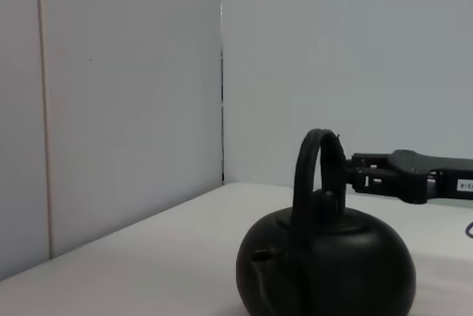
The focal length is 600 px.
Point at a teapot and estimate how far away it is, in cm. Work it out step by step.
Position in the image: (328, 280)
Edges: (242, 301), (375, 217)
Apparent size = √((375 − 242)² + (301 − 217)²) = 157 px
Real size ≈ 11.7 cm
Distance = focal length × real size / apparent size = 600 × 11.7 / 157 = 44.7 cm
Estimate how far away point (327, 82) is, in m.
0.876
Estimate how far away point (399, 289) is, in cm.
42.6
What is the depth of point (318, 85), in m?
0.884
